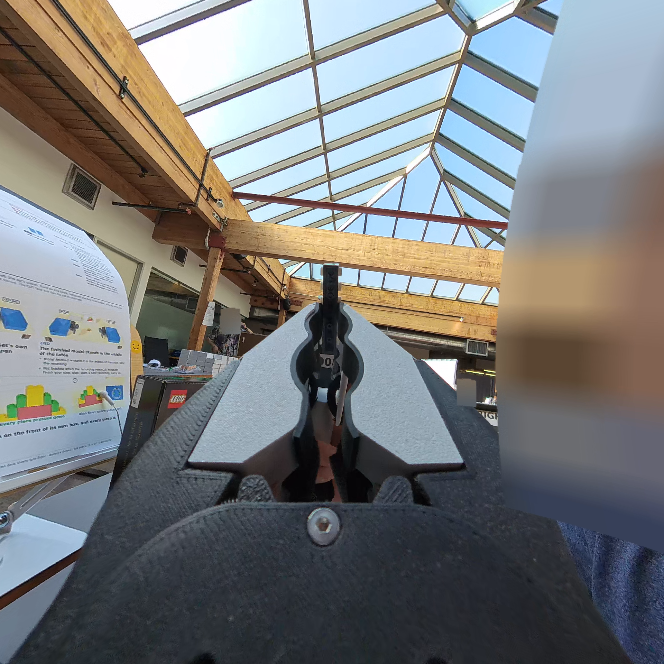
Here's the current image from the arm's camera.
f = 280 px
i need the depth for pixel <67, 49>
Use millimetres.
Close to 2327 mm.
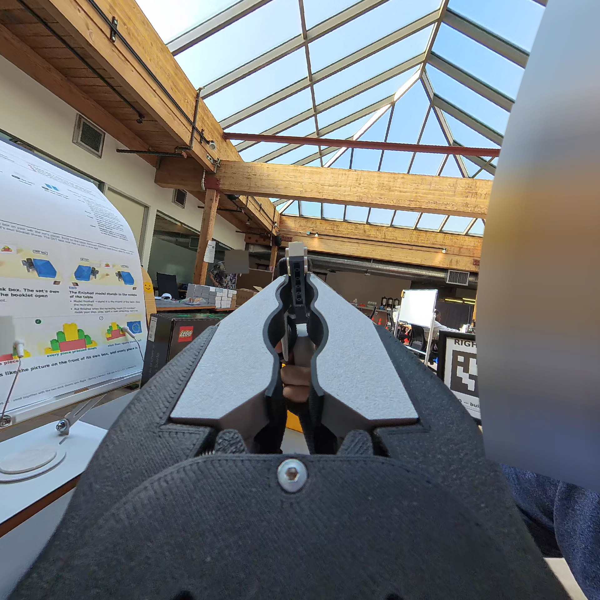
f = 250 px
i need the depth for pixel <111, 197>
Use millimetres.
Close to 4385 mm.
